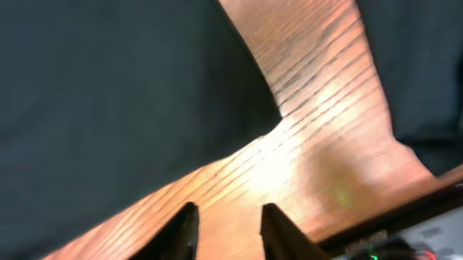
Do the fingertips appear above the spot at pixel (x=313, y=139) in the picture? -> no
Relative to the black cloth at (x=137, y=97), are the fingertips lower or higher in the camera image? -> lower
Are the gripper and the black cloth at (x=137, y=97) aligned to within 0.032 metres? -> no
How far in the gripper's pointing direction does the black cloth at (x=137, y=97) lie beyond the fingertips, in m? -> 0.110 metres
